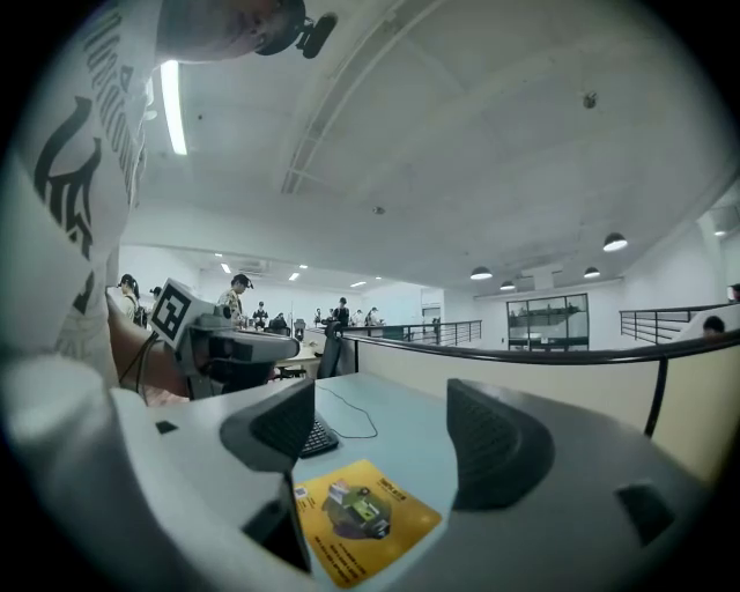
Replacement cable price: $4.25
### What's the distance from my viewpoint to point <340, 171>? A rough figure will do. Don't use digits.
two hundred fifty-nine centimetres

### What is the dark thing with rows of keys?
It is a computer keyboard, partly hidden behind a gripper jaw.

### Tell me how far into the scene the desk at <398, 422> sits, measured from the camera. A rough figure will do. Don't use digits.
sixty-two centimetres

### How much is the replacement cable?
$4.25

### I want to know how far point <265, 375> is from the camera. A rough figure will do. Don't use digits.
twenty centimetres

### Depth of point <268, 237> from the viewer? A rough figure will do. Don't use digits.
two hundred sixty-one centimetres

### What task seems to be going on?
Someone seems to be using hand-held grippers over a desk with a printed package or card on it.

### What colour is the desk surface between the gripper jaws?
Pale blue

